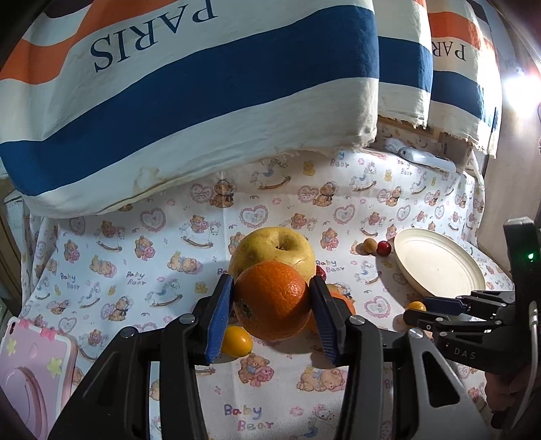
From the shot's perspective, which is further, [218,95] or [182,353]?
[218,95]

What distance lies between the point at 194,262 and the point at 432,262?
37.2cm

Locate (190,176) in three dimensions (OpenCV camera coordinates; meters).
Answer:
(-0.065, -0.040, 0.157)

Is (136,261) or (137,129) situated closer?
(137,129)

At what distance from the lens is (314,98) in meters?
0.122

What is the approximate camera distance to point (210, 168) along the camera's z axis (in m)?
0.159

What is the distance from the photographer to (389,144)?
0.338m

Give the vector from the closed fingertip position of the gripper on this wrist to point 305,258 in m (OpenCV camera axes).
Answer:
(0.033, -0.006, 0.056)

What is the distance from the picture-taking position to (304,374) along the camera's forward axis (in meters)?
0.146

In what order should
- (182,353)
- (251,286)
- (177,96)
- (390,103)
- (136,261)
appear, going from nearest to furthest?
(182,353) → (251,286) → (177,96) → (390,103) → (136,261)

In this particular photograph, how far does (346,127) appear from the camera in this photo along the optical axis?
121mm

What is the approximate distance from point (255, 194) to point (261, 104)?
121 mm

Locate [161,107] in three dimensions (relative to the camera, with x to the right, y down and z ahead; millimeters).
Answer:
(-88, -97, 133)

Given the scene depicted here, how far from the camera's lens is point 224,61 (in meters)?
0.123

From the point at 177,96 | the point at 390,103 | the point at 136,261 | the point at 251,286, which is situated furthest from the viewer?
the point at 136,261

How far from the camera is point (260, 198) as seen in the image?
251mm

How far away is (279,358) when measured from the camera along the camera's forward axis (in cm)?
16.1

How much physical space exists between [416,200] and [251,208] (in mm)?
298

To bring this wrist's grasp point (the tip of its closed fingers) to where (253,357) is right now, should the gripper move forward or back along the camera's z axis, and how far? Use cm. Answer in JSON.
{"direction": "forward", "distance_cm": 3.0}

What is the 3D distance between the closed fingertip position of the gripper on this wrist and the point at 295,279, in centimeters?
2.5

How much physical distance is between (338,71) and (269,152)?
0.082 m

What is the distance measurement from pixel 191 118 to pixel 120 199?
0.093m

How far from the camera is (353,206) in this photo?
0.287m

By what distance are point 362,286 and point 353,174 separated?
0.146 m

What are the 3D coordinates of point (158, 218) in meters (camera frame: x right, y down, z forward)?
(-0.140, -0.010, 0.235)

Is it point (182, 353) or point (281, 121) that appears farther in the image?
point (281, 121)

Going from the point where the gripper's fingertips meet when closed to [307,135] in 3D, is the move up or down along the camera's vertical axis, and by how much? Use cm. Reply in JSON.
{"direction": "up", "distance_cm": 9.8}
